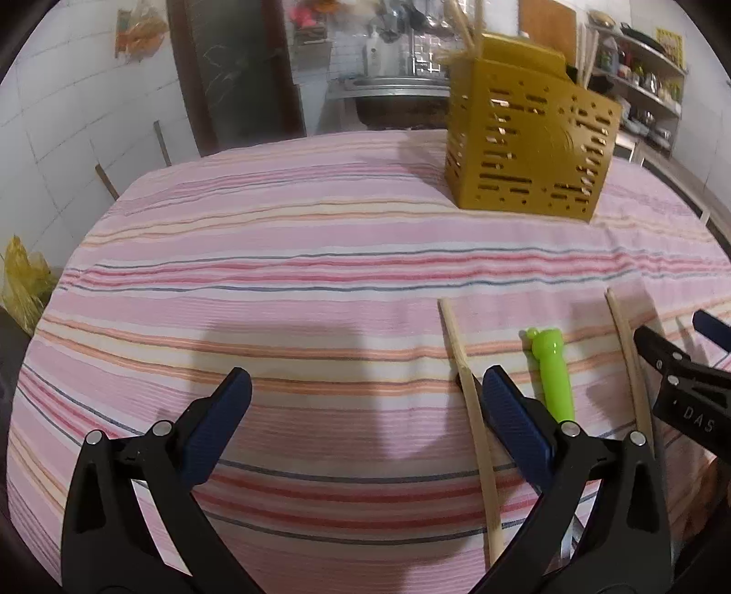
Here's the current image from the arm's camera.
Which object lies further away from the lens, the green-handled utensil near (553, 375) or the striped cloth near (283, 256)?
the striped cloth
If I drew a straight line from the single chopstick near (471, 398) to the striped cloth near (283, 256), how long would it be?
14.8 cm
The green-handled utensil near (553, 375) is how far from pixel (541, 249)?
11.0 cm
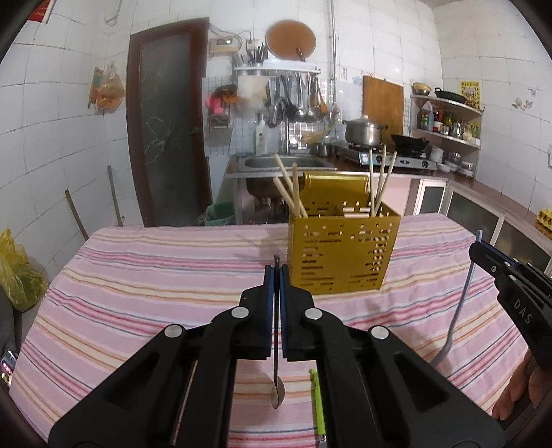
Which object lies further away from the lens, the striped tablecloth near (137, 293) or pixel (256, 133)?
pixel (256, 133)
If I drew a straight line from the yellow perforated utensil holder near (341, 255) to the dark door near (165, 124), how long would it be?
156.4 cm
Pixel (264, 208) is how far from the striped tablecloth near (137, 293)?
118.1 cm
